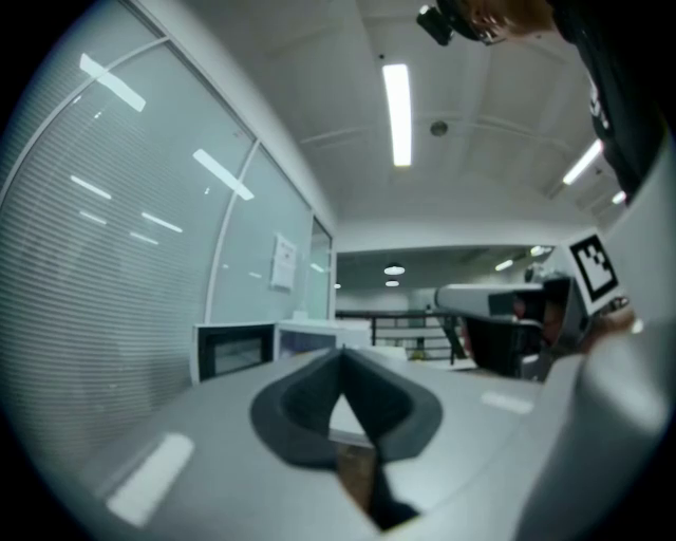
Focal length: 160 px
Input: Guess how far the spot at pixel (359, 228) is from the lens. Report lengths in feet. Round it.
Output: around 10 feet
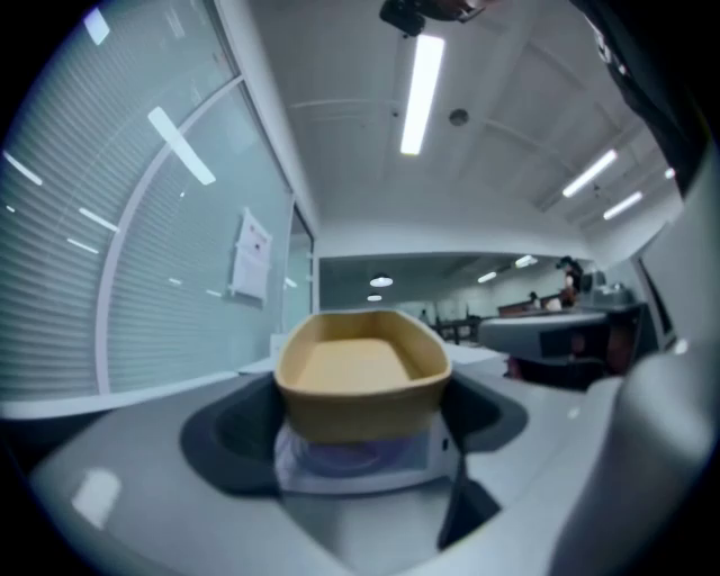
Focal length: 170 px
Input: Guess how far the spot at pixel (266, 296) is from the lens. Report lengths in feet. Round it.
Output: around 3 feet
